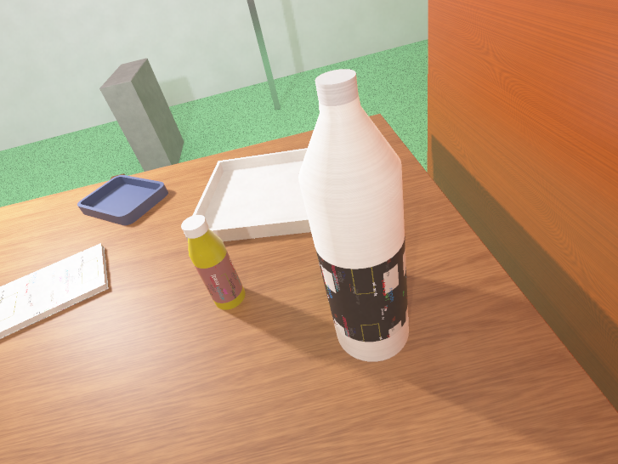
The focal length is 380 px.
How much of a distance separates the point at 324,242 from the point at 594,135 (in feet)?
1.23

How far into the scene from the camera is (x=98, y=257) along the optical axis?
676 mm

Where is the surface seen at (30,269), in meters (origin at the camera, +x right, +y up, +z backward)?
(-0.518, -0.070, -0.707)

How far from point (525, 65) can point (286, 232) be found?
438 mm

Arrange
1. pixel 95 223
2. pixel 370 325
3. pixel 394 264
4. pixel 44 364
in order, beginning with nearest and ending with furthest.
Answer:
pixel 394 264 < pixel 370 325 < pixel 44 364 < pixel 95 223

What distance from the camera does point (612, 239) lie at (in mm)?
469

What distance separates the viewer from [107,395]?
18.56 inches

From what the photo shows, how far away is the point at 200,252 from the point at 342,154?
262mm

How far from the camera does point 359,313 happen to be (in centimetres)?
38.1

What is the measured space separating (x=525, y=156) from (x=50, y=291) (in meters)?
0.80

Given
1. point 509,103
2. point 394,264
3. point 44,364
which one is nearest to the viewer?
point 394,264

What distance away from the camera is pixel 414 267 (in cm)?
53.2

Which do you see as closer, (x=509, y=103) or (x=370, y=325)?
(x=370, y=325)

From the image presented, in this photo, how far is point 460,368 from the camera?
0.41 meters

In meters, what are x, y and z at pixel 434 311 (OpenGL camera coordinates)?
(0.157, -0.098, -0.472)

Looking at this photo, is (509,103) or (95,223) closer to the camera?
(509,103)

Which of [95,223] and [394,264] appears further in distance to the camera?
[95,223]

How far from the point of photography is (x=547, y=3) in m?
0.47

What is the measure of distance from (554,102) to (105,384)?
0.69 meters

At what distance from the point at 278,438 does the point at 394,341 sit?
159 mm

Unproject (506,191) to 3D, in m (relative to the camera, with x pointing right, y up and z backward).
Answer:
(0.359, 0.074, -0.684)

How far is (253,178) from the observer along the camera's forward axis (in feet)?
2.62

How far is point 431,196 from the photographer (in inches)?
25.33
